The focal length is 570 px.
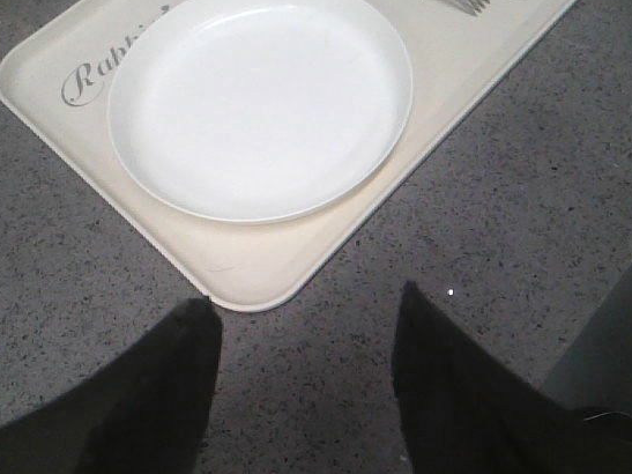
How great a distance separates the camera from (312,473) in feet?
0.86

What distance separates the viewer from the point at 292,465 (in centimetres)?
26.3

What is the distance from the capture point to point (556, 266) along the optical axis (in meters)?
0.29

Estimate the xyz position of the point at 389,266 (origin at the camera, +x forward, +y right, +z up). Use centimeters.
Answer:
(30.1, 3.9, -1.5)

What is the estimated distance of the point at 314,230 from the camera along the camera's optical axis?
12.28 inches

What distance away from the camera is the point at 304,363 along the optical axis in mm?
283

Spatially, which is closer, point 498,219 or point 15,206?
point 498,219

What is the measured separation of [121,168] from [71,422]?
28.9 cm

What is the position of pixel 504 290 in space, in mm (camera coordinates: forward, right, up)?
(291, 95, -27)

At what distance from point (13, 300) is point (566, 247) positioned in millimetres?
297

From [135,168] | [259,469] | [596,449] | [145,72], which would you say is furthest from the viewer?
[145,72]

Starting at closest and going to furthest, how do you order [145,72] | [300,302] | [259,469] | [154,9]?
[259,469] → [300,302] → [145,72] → [154,9]

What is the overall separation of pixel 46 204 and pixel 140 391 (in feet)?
0.96

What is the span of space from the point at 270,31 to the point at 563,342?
0.26m

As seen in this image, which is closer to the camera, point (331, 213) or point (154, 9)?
point (331, 213)

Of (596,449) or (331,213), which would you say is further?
(331,213)

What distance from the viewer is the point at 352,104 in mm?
346

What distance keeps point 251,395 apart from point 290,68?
0.671ft

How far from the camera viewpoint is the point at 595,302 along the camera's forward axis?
0.28 meters

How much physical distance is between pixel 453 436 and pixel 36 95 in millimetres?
372

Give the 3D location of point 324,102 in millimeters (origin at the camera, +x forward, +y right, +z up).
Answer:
(349, 5, 84)

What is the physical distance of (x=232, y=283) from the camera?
0.991 feet

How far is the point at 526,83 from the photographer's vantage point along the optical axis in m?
0.34
